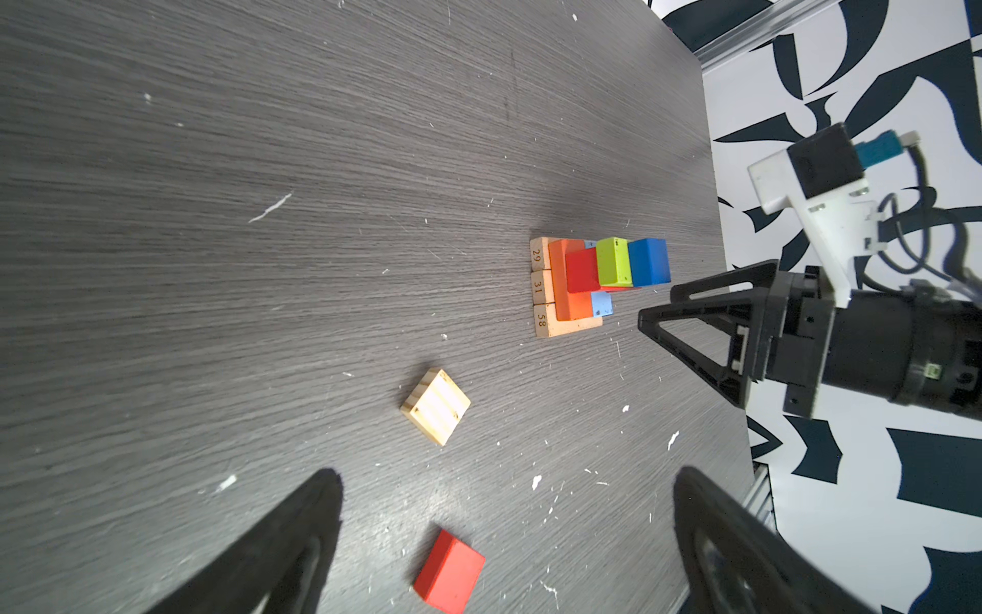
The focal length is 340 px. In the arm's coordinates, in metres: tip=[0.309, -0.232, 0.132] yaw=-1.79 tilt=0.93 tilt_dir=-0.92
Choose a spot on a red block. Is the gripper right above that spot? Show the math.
Red block: at (445, 585)
Going straight down, the gripper lands at: (354, 431)
Gap right in the picture: about 0.052 m
Gap up in the picture: about -0.080 m
Picture right, in the arm's axes = (cos(yaw), sin(yaw)) = (cos(-1.79), sin(-1.79)) = (-0.217, -0.976)
Picture up, in the arm's axes = (-sin(yaw), cos(yaw)) = (0.976, -0.217)
Move = gap right * picture right + gap up * picture up = 0.052 * (-0.217, -0.976) + (-0.080) * (0.976, -0.217) = (-0.089, -0.033) m
New position = tip + move = (0.309, -0.232) + (-0.089, -0.033) = (0.220, -0.265) m
Distance to move = sqrt((-0.089)^2 + (-0.033)^2) = 0.095 m
Lined up (within 0.02 m)? 0.095 >= 0.02, so no
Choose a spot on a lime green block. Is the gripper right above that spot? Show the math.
Lime green block: at (611, 248)
Going straight down, the gripper lands at: (354, 431)
Gap right in the picture: about 0.134 m
Gap up in the picture: about 0.104 m
Picture right, in the arm's axes = (cos(yaw), sin(yaw)) = (cos(-1.79), sin(-1.79)) = (-0.217, -0.976)
Picture up, in the arm's axes = (-sin(yaw), cos(yaw)) = (0.976, -0.217)
Move = gap right * picture right + gap up * picture up = 0.134 * (-0.217, -0.976) + 0.104 * (0.976, -0.217) = (0.072, -0.153) m
New position = tip + move = (0.309, -0.232) + (0.072, -0.153) = (0.381, -0.385) m
Distance to move = sqrt(0.072^2 + (-0.153)^2) = 0.169 m
Lined up (within 0.02 m)? 0.169 >= 0.02, so no
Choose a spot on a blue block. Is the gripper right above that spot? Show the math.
Blue block: at (649, 250)
Going straight down, the gripper lands at: (354, 431)
Gap right in the picture: about 0.151 m
Gap up in the picture: about 0.102 m
Picture right, in the arm's axes = (cos(yaw), sin(yaw)) = (cos(-1.79), sin(-1.79)) = (-0.217, -0.976)
Picture up, in the arm's axes = (-sin(yaw), cos(yaw)) = (0.976, -0.217)
Move = gap right * picture right + gap up * picture up = 0.151 * (-0.217, -0.976) + 0.102 * (0.976, -0.217) = (0.067, -0.170) m
New position = tip + move = (0.309, -0.232) + (0.067, -0.170) = (0.376, -0.402) m
Distance to move = sqrt(0.067^2 + (-0.170)^2) = 0.183 m
Lined up (within 0.02 m)? 0.183 >= 0.02, so no
